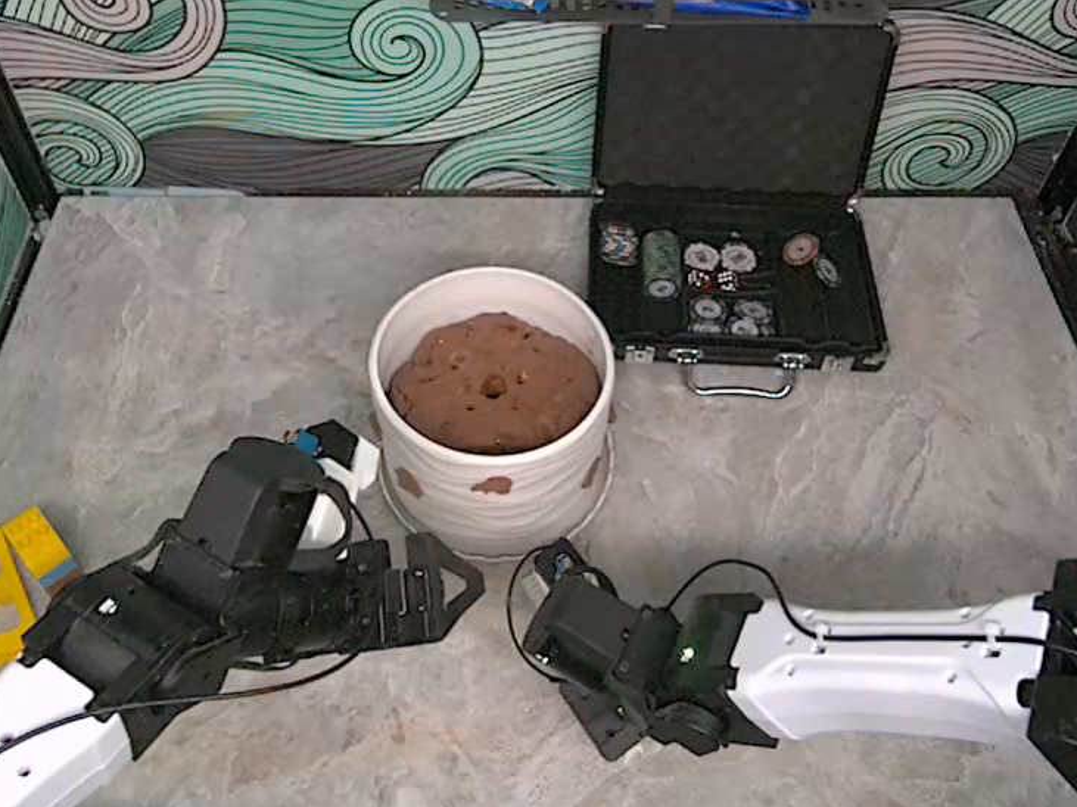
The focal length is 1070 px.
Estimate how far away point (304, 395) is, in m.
1.060
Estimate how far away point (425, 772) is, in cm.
83.4
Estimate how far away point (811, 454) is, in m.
1.018
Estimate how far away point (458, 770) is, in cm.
83.4
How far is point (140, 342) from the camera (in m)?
1.100
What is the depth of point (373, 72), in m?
1.156
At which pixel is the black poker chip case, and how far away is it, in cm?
(728, 233), 118.5 cm
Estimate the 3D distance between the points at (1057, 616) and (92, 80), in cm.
104.0
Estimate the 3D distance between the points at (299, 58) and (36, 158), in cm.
34.1
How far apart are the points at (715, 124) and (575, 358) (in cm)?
34.5
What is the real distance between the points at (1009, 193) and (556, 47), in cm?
57.5
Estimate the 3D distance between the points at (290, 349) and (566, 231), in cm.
33.2
